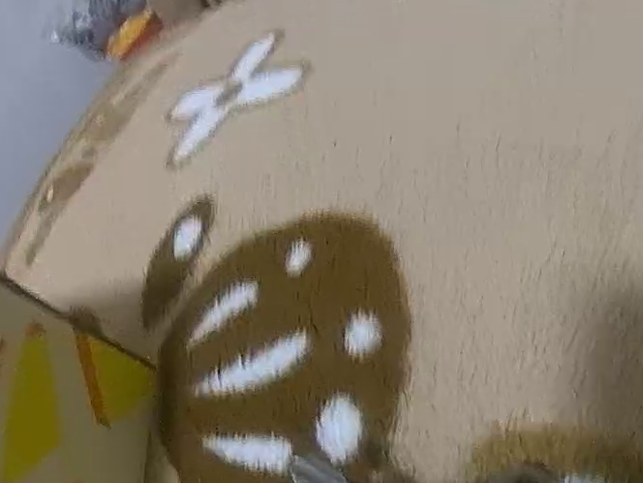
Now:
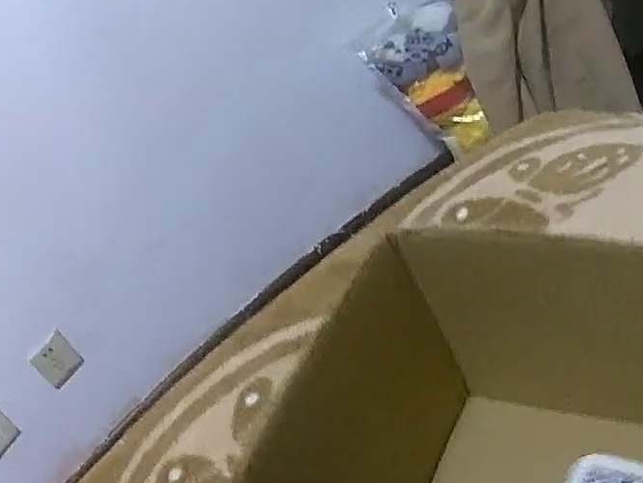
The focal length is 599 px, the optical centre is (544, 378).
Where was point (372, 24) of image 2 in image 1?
[60, 2]
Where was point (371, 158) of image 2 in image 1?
hidden
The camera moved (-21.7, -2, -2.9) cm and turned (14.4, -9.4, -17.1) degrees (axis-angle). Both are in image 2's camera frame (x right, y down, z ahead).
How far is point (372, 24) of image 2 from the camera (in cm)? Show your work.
Match in image 1: (60, 2)
Lens distortion: too large to triangulate
Depth by eye ≈ 101.9 cm
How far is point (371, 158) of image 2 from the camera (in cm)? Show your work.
Match in image 1: hidden, so can't triangulate
Depth by eye ≈ 117.3 cm
